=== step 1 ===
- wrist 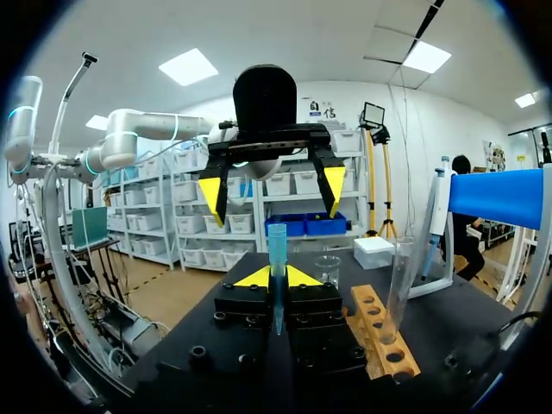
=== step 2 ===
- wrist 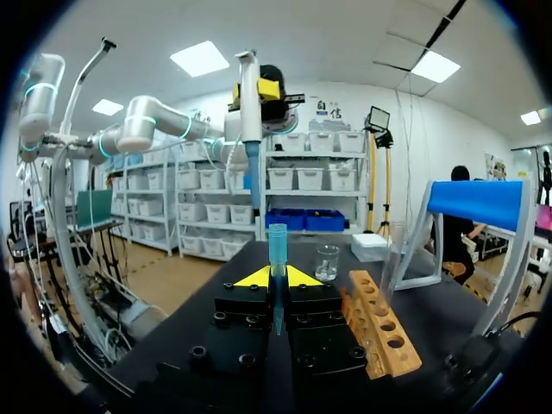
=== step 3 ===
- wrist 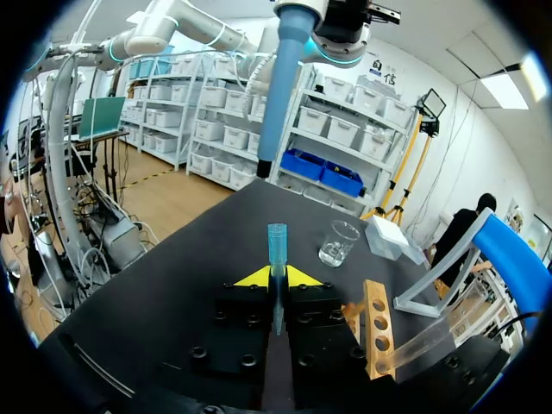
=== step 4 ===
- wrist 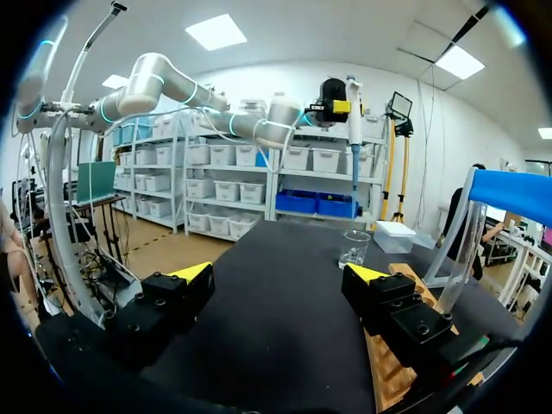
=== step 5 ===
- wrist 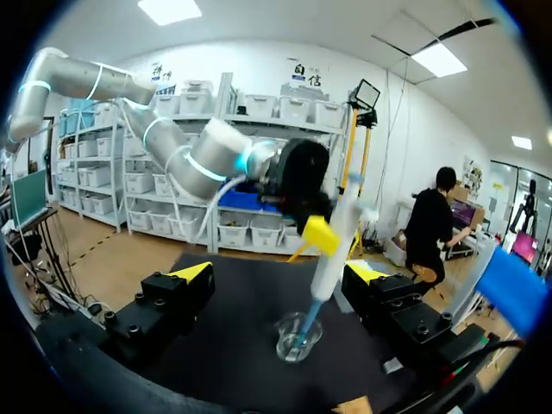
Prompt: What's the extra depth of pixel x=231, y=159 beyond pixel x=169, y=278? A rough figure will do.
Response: about 0.3 meters

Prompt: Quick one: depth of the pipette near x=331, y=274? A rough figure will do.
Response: about 0.2 meters

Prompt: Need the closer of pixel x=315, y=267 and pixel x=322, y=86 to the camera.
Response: pixel x=315, y=267

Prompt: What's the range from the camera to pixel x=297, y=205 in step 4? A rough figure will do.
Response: about 1.8 meters

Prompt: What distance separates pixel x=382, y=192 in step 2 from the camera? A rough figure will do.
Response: about 2.2 meters

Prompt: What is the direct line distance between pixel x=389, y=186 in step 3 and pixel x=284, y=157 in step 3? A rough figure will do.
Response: about 1.1 meters

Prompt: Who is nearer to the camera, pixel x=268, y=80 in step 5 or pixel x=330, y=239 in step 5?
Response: pixel x=330, y=239 in step 5

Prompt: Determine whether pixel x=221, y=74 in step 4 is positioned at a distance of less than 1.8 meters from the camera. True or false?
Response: false

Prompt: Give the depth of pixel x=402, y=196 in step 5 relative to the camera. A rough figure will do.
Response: about 2.0 meters

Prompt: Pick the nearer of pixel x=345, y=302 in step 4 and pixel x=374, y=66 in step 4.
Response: pixel x=345, y=302 in step 4

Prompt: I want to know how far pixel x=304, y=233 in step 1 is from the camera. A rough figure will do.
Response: about 1.8 meters

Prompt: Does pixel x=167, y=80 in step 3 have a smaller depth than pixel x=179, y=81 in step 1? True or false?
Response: false

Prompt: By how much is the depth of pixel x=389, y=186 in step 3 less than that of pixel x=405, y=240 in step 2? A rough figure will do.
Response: 0.6 meters

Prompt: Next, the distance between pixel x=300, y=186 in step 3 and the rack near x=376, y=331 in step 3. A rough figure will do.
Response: about 2.0 meters

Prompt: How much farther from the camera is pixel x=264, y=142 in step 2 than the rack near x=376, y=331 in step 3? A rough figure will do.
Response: 1.8 meters

